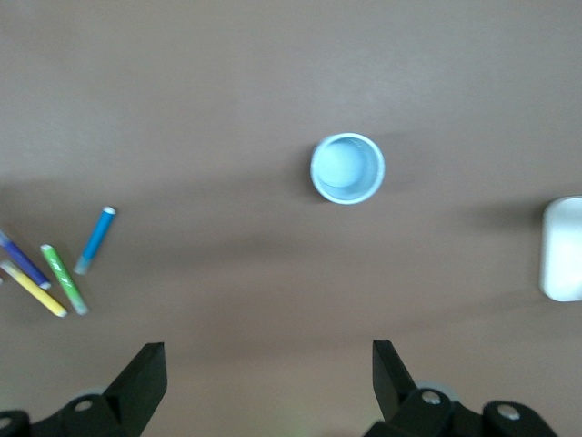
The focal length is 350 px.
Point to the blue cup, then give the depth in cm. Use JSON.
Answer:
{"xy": [347, 168], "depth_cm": 52.8}

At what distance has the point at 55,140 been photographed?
0.555 m

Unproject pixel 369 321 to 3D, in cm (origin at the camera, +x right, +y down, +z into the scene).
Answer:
(13.0, 17.4, 60.0)

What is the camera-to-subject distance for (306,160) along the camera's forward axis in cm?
53.9

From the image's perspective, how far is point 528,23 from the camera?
47.4 cm

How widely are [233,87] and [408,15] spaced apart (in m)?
0.265

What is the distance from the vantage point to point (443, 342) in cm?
60.1

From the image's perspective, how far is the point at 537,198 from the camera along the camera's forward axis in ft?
1.743

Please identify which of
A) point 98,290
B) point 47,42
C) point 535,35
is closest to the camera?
point 535,35

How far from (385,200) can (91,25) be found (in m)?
0.508

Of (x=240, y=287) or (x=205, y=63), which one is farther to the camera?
(x=240, y=287)

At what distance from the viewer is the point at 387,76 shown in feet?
1.647

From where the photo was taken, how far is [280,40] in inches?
19.64

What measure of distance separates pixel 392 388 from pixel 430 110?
0.477m

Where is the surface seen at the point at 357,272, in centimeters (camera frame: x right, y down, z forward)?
(10.6, 8.7, 57.9)

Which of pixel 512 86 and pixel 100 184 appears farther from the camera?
pixel 100 184

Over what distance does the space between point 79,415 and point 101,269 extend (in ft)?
1.889

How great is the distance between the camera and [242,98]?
52.2 centimetres
